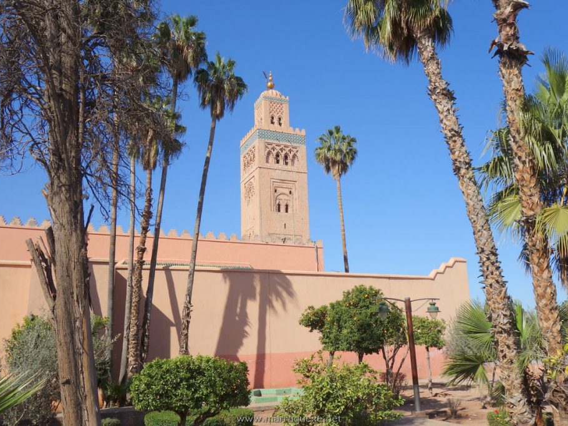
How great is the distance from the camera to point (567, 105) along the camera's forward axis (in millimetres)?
7301

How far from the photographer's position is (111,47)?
620 cm

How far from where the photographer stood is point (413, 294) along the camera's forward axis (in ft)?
73.3

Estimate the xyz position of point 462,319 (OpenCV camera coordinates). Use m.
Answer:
(3.15, 1.87, 8.59)

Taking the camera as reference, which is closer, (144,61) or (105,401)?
(144,61)

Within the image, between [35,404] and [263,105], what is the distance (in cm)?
3648

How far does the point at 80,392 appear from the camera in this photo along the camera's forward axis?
505cm

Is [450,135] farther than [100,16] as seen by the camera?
Yes

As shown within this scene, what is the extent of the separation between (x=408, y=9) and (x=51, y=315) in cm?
814

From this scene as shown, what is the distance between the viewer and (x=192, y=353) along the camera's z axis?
55.3ft

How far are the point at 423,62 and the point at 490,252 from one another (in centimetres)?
380

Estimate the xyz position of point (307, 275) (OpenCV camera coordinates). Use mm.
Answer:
(973, 2560, 20068)

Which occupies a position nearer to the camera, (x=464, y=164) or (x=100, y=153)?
(x=100, y=153)

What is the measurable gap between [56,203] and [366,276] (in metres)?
17.3

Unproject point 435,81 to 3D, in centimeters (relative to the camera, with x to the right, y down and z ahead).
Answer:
(270, -234, 867)

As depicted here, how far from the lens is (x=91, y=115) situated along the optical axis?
19.7ft

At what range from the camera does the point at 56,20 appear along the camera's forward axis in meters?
5.60

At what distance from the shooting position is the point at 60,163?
5.42 metres

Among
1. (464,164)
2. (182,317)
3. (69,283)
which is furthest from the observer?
(182,317)

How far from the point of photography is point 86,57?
606cm

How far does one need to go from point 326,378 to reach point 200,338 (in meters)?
9.57

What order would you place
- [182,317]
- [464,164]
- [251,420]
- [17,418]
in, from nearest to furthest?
[464,164] < [17,418] < [251,420] < [182,317]

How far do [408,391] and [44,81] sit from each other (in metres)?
17.9
